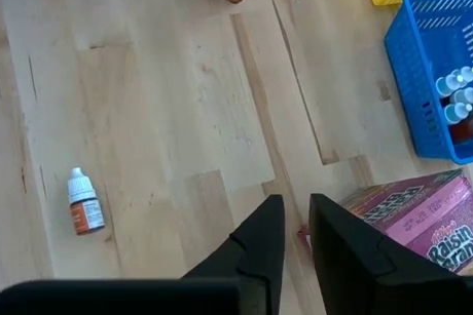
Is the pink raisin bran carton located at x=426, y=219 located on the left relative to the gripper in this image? No
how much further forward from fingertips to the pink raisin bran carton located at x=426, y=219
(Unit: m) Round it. 0.05 metres
